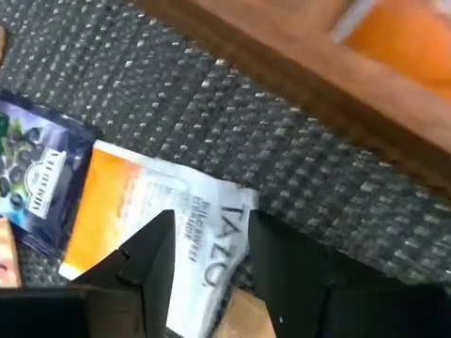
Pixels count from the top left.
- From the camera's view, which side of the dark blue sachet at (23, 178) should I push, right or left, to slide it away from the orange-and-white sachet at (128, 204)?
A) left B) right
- B
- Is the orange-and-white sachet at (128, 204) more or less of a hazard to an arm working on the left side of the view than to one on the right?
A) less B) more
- B
